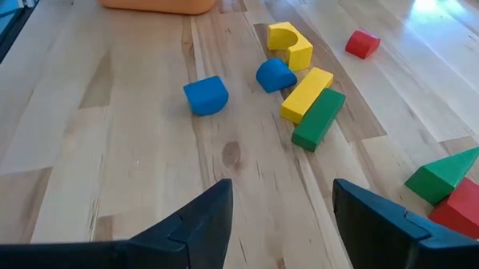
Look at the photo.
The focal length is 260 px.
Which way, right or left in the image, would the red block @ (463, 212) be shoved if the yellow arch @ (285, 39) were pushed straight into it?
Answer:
right
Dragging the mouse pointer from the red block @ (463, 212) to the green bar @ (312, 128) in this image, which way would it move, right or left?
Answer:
left
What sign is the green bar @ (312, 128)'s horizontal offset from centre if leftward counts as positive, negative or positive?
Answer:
negative
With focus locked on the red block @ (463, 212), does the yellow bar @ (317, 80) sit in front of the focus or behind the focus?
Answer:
behind the focus
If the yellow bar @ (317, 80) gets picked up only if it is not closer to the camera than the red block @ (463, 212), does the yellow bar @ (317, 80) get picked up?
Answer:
yes
